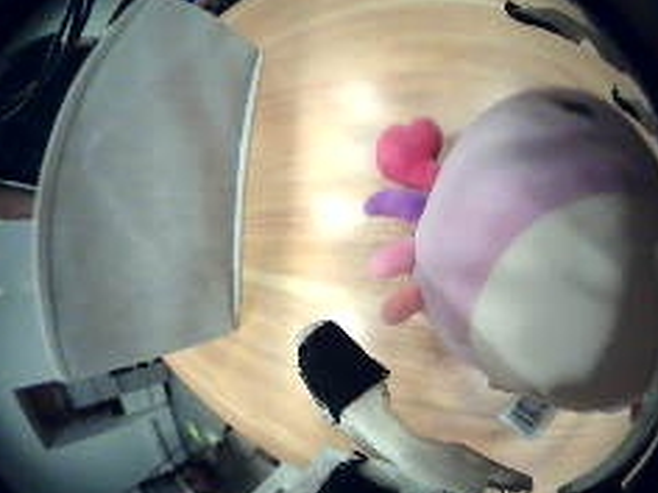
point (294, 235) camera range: 154mm
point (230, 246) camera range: 171mm
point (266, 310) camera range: 165mm
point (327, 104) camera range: 145mm
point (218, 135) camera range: 153mm
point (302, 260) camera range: 151mm
